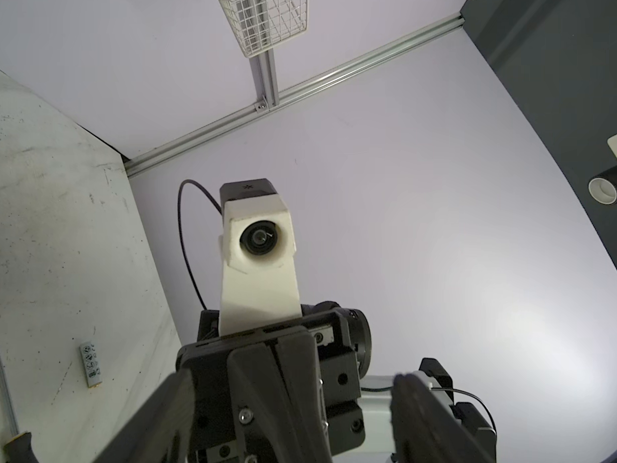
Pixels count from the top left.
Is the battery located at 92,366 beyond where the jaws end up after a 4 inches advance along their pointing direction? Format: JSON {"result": true}
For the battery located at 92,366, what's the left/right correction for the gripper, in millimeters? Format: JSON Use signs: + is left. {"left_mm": 242}
